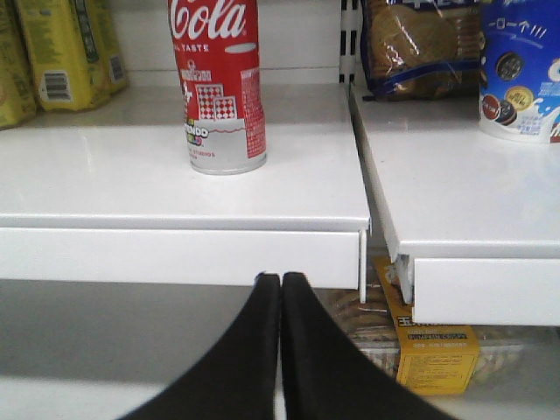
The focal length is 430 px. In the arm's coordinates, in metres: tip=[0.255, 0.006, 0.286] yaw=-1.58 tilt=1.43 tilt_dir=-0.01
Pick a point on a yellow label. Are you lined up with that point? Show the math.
Yellow label: at (438, 353)
Going straight down, the gripper lands at: (281, 372)
Error right in the picture ≈ 0.147 m
Error up in the picture ≈ 0.194 m
Picture right, in the arm's axes = (cos(yaw), sin(yaw)) = (cos(-1.58), sin(-1.58)) = (-0.009, -1.000)
Picture up, in the arm's axes = (-sin(yaw), cos(yaw)) = (1.000, -0.009)
Move = error right × picture right + error up × picture up = 0.147 × (-0.009, -1.000) + 0.194 × (1.000, -0.009) = (0.193, -0.149) m
New position = tip + move = (0.255, 0.006) + (0.193, -0.149) = (0.448, -0.143) m
Length of the move = √(0.193² + (-0.149)²) = 0.244 m
Lined up (within 0.02 m)? 0.244 ≥ 0.02, so no
